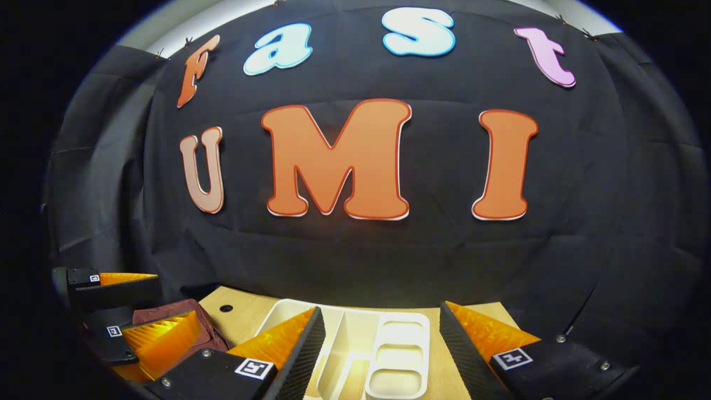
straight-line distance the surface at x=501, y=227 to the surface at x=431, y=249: 211 mm
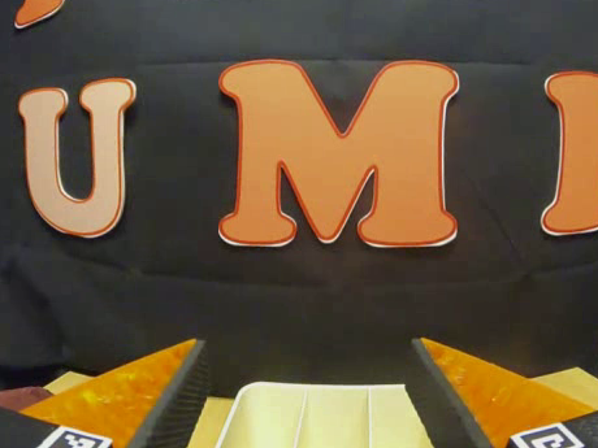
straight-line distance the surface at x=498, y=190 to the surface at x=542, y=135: 135 mm
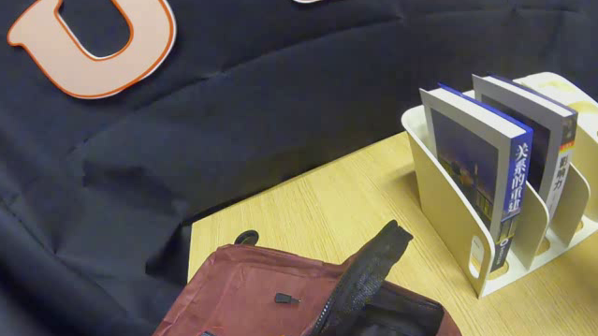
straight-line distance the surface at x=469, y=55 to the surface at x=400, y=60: 185 mm
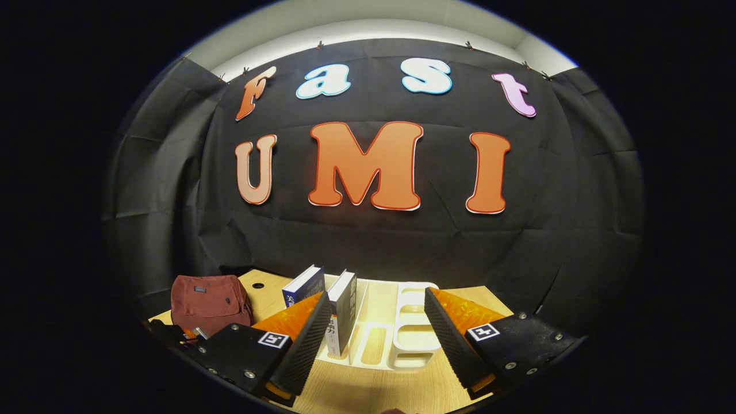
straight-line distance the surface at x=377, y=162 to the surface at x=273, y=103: 582 mm
